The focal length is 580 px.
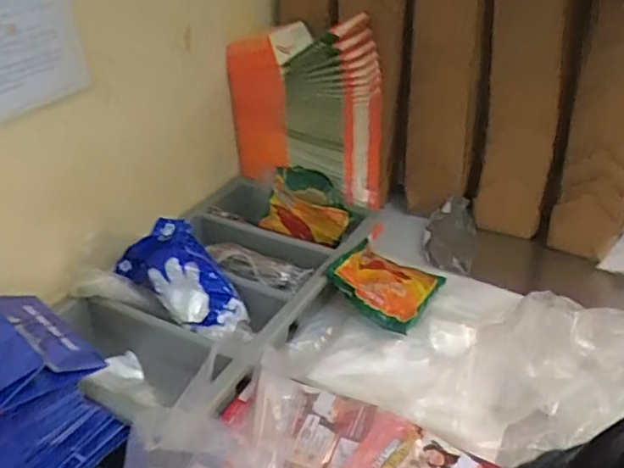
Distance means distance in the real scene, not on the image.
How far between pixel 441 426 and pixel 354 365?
0.123 m

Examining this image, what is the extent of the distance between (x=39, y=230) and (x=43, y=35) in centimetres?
23.4

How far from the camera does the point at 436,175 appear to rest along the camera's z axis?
0.983 m

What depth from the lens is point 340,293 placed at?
2.568ft

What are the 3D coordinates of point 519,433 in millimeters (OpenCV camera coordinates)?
(219, 211, 619)

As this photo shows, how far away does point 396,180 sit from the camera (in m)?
1.097

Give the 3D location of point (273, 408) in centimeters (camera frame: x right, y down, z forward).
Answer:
(-4.2, 19.2, 64.3)

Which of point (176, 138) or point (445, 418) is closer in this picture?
point (445, 418)

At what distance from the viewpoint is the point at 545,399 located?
695 mm

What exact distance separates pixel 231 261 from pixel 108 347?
0.645 feet

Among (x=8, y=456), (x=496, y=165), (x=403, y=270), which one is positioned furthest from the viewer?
(x=496, y=165)

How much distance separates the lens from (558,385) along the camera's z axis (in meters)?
0.706

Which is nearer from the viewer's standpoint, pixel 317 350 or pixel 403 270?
pixel 317 350

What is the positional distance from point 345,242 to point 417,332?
20.0 cm

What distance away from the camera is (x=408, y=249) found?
3.605 ft

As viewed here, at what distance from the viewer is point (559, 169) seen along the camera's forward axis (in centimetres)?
87.7

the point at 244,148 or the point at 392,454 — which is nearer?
the point at 392,454

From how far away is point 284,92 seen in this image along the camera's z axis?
901mm

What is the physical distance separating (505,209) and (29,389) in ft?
2.730

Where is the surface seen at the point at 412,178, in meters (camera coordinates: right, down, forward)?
(0.170, -0.094, 0.987)

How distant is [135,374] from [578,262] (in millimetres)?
672

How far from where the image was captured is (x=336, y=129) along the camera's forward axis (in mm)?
897

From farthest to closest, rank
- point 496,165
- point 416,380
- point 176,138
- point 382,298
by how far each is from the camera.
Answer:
point 176,138
point 496,165
point 382,298
point 416,380
